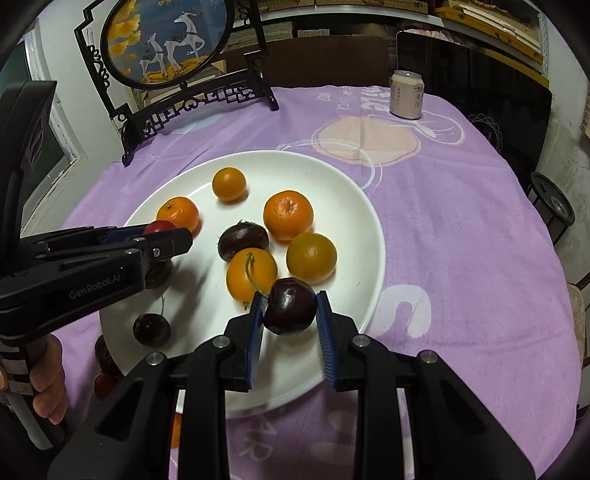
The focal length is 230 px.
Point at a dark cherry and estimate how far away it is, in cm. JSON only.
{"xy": [290, 307], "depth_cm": 10.6}
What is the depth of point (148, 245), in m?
0.11
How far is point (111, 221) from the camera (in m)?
0.27
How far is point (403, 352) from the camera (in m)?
0.13
